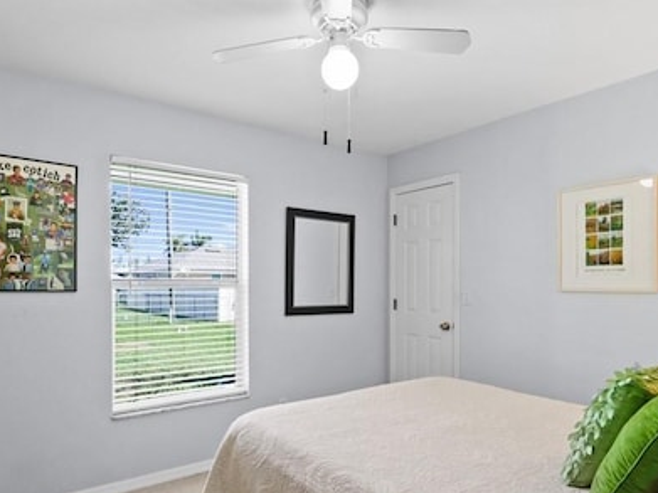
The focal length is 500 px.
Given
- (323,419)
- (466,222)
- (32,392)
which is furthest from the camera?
(466,222)

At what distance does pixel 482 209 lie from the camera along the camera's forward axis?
12.9 ft

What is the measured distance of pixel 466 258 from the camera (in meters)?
4.04

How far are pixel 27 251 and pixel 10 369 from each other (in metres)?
0.68

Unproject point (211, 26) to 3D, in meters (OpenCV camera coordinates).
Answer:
(-0.56, -1.04, 2.46)

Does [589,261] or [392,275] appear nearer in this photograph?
[589,261]

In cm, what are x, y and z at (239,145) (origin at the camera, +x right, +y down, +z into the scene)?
(-67, -75, 387)

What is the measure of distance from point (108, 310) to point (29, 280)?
1.58ft

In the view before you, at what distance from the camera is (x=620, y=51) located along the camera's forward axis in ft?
8.93

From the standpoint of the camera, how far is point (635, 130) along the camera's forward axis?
10.1 ft

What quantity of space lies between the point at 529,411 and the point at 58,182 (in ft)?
9.59

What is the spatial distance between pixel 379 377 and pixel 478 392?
6.35 feet

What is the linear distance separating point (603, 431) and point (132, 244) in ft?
9.56

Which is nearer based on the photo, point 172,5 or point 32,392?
point 172,5

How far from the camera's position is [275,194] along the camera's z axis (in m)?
4.04

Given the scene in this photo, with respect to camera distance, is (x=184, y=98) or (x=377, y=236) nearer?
(x=184, y=98)

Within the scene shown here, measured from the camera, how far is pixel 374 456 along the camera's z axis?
71.2 inches

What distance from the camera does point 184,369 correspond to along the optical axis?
3.55 m

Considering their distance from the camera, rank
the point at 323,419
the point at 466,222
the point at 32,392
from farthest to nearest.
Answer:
the point at 466,222
the point at 32,392
the point at 323,419

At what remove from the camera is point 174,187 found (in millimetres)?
3573

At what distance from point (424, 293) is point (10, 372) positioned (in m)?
3.08

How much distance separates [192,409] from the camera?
354cm

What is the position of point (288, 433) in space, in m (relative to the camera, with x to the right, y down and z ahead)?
(-0.17, 0.78, 2.07)
